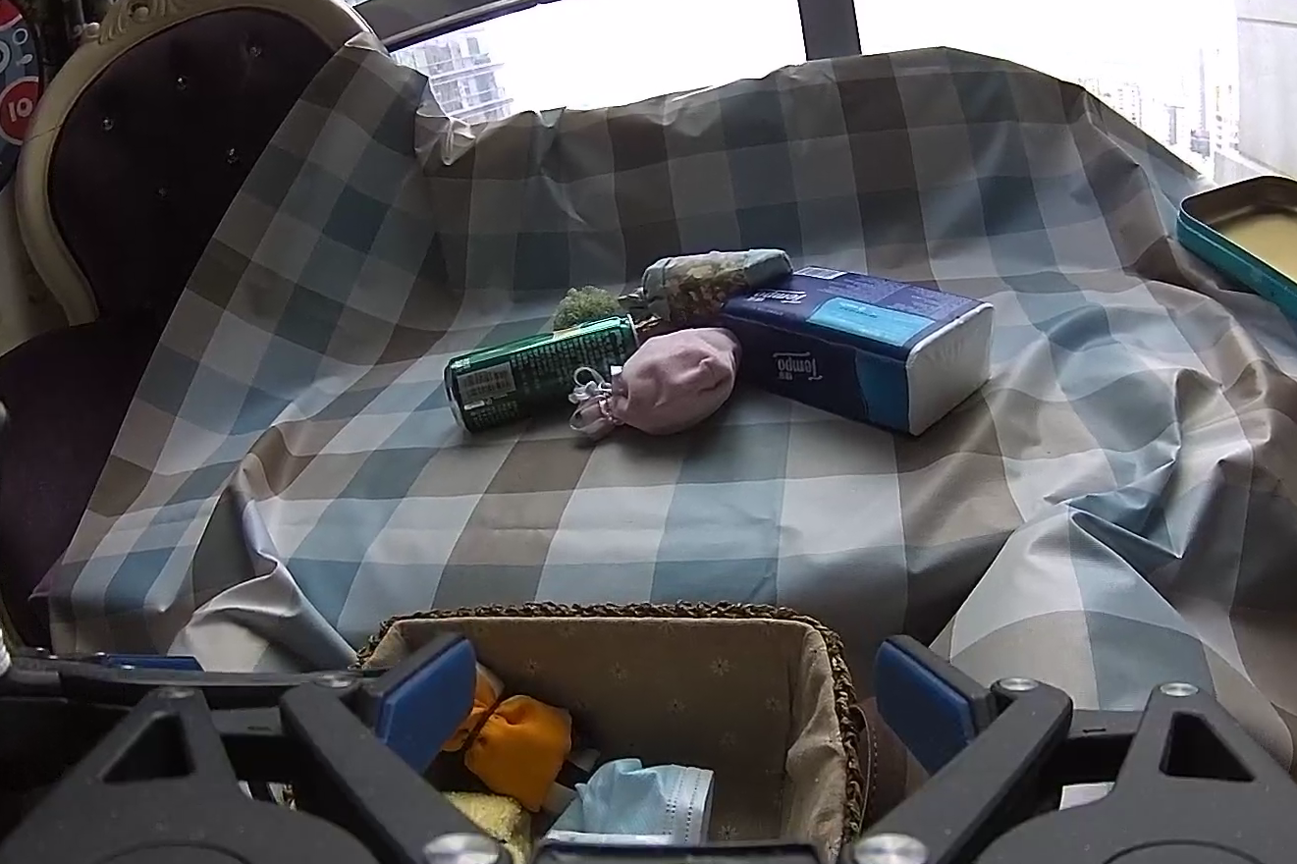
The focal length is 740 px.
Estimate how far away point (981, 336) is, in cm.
44.1
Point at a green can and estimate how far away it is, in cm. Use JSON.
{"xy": [501, 383], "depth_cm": 51.6}
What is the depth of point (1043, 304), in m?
0.549
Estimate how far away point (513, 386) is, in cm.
51.8
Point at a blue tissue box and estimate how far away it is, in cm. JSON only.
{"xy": [866, 348], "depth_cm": 41.9}
